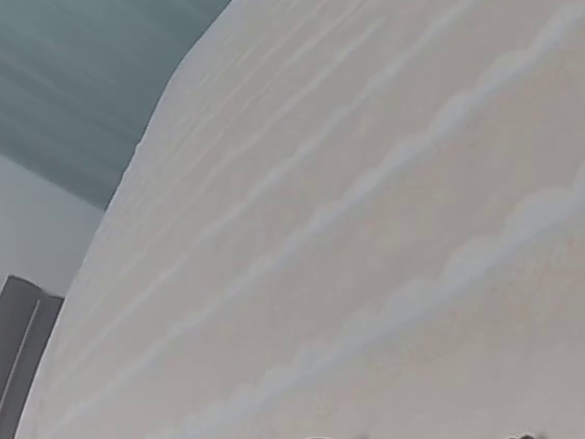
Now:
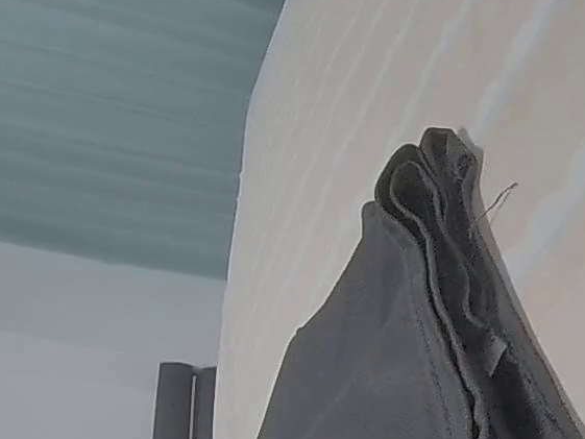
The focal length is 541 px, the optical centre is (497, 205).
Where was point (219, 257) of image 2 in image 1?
[97, 194]
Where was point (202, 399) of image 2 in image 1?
[35, 334]
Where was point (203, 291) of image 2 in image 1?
[76, 215]
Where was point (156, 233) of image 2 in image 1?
[51, 141]
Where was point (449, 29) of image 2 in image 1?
[305, 364]
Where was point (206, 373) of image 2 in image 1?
[50, 308]
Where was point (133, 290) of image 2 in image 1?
[8, 190]
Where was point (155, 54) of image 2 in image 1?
out of view
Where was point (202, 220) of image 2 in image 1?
[101, 147]
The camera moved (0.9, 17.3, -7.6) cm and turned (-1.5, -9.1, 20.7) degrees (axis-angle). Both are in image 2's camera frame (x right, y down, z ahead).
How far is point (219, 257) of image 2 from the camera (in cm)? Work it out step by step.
In image 1: (97, 194)
Lens distortion: too large to triangulate
Depth ≈ 238.0 cm
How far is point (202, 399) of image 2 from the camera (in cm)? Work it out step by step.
In image 1: (35, 334)
Lens distortion: too large to triangulate
Depth ≈ 207.6 cm
